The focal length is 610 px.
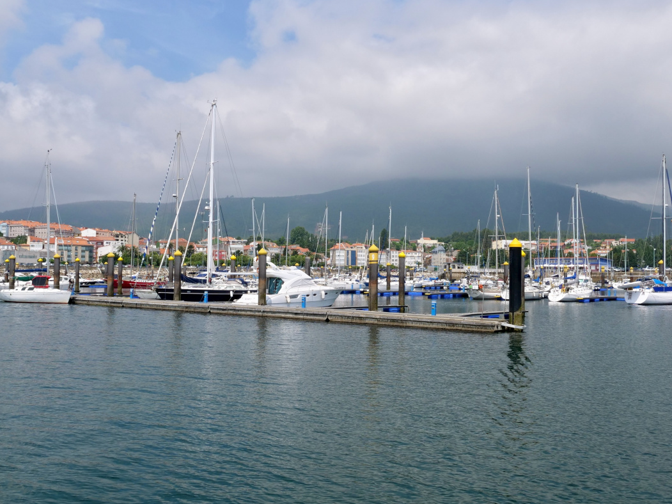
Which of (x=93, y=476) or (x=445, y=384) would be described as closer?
(x=93, y=476)

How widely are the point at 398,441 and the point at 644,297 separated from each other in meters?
52.2

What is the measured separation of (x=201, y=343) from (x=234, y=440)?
14.3 meters

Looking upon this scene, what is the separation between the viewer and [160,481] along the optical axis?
436 inches

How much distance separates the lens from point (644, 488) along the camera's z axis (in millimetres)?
10646

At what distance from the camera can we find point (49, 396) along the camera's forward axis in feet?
55.8

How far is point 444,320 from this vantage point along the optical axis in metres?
32.6

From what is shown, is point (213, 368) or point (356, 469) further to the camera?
point (213, 368)

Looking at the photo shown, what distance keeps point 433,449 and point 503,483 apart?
1938 mm

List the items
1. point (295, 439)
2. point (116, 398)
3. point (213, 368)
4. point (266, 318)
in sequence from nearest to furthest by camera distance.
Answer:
point (295, 439), point (116, 398), point (213, 368), point (266, 318)

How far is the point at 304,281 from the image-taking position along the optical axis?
45.0 m

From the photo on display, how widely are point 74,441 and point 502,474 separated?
8.80m

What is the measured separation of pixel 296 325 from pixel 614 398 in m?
19.9

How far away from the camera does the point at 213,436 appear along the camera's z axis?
13.5 meters

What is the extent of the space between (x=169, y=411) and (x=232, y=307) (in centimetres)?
2463

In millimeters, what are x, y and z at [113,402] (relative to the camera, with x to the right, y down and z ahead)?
(-5812, 3945, 16301)

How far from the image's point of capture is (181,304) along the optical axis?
43.2 meters

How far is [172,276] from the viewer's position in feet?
178

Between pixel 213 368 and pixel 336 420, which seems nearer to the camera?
pixel 336 420

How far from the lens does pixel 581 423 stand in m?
14.6

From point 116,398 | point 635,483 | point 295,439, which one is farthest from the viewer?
point 116,398

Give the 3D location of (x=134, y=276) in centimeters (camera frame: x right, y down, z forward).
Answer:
(-2390, 294, 7388)

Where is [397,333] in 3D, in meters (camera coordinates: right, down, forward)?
(3.13, 4.15, 31.02)
